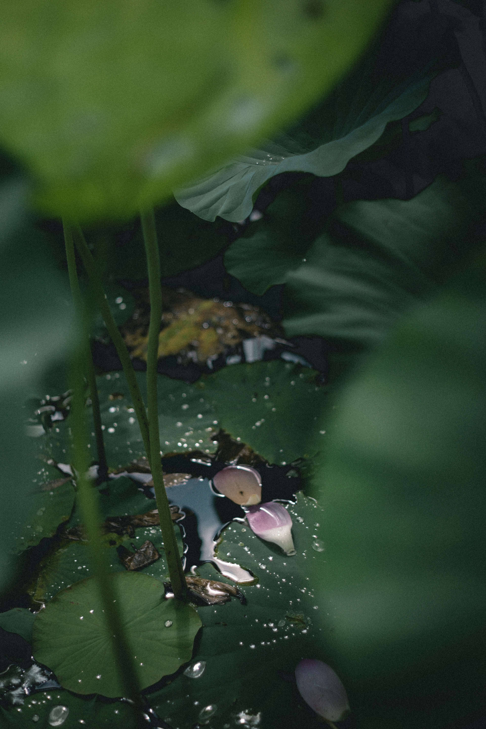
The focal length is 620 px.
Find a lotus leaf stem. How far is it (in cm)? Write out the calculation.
Pixel: (154, 413)
Edges: (146, 212), (175, 597)
Span in pixels = √((175 - 146)² + (597 - 212)²) = 386 px
True span ≈ 44.5 cm
Depth = focal length · true span / span in pixels = 620 · 44.5 / 386 = 71.5 cm
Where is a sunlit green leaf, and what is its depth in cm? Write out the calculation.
Pixel: (91, 641)
Edges: (33, 644), (200, 623)
Span in pixels = √((200 - 33)² + (644 - 623)²) = 168 px
True span ≈ 21.6 cm
Depth = focal length · true span / span in pixels = 620 · 21.6 / 168 = 79.7 cm
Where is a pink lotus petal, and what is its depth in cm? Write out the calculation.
Pixel: (322, 689)
Edges: (301, 660), (342, 718)
Span in pixels = √((342 - 301)² + (718 - 660)²) = 71 px
True span ≈ 8.5 cm
Depth = focal length · true span / span in pixels = 620 · 8.5 / 71 = 74.2 cm
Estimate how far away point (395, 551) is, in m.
0.58
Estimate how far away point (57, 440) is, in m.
1.14
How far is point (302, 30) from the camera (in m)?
0.36
